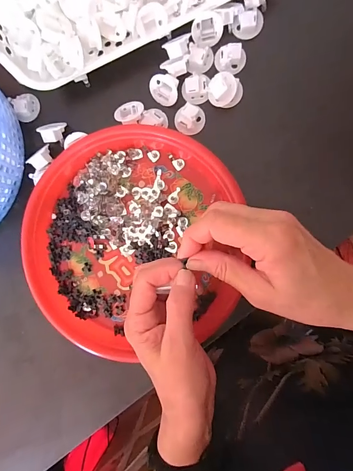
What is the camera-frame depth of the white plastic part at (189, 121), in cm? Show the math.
Edges: (189, 103), (189, 135)
Real span across the view: about 3.5 cm
Span in the image = 135 - 103 = 32 px
Focal length: about 310 px
Distance from the camera = focal length * real span / span in the image = 310 * 3.5 / 32 = 33.9 cm
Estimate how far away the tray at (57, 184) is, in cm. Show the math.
Edges: (133, 124), (133, 362)
Real span across the view: about 25.7 cm
Span in the image = 362 - 124 = 238 px
Distance from the camera = focal length * real span / span in the image = 310 * 25.7 / 238 = 33.5 cm
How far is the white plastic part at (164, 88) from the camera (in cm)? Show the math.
Edges: (165, 73), (165, 106)
Real span across the view: about 3.6 cm
Span in the image = 106 - 73 = 33 px
Distance from the camera = focal length * real span / span in the image = 310 * 3.6 / 33 = 33.8 cm
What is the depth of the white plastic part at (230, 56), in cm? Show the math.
Edges: (214, 59), (246, 59)
Real span across the view: about 3.4 cm
Span in the image = 246 - 214 = 32 px
Distance from the camera = focal length * real span / span in the image = 310 * 3.4 / 32 = 32.9 cm
